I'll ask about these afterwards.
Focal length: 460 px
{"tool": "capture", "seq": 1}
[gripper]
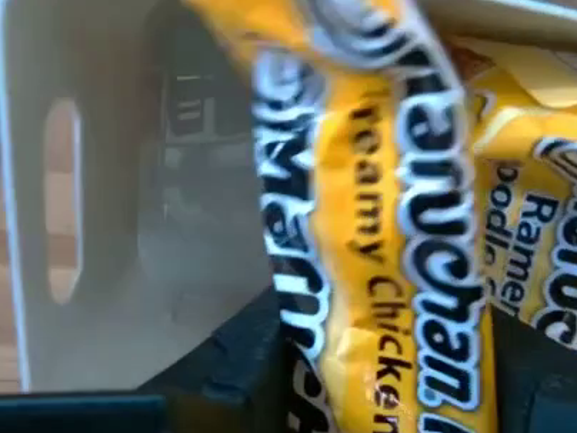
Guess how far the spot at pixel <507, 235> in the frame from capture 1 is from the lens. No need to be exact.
10cm.

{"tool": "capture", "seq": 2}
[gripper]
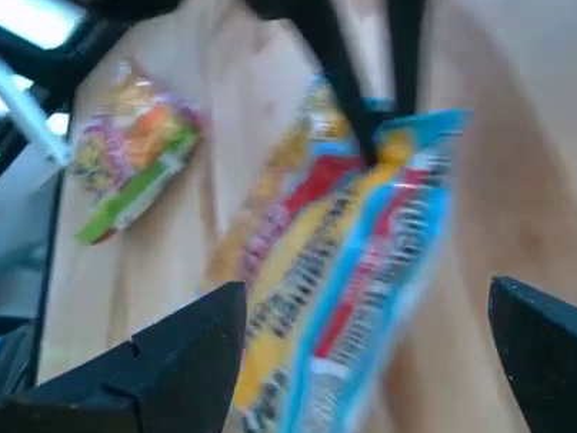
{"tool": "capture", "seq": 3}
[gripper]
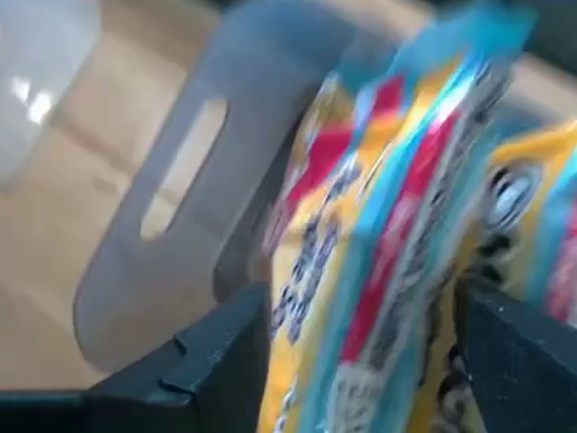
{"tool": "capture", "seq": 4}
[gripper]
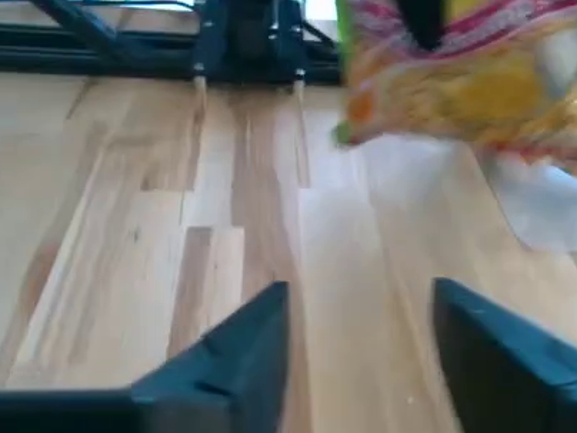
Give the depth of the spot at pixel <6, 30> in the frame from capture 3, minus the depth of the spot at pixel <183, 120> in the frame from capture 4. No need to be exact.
-23cm.

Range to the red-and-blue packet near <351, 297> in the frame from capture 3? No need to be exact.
11cm.

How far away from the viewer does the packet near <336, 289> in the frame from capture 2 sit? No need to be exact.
14cm.

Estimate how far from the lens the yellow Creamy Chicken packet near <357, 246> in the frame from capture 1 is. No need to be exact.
7cm.

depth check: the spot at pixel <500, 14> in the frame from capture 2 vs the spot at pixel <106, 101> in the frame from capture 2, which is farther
The spot at pixel <106, 101> in the frame from capture 2.

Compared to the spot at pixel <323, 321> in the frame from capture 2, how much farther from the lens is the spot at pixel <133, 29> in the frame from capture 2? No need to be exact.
34cm.

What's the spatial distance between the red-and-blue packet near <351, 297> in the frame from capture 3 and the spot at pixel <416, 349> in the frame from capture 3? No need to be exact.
2cm.

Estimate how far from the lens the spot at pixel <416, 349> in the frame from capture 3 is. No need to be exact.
11cm.

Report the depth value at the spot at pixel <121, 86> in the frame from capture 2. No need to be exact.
34cm.

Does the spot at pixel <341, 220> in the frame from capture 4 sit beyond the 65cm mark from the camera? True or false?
False.

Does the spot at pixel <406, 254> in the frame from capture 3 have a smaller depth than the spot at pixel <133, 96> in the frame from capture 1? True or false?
True.

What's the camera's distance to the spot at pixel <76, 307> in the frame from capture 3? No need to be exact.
25cm.

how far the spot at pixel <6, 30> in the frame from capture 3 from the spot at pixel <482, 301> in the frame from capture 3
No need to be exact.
25cm.

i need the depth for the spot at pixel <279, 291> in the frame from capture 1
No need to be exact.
8cm.

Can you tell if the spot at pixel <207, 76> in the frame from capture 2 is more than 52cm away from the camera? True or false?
False.

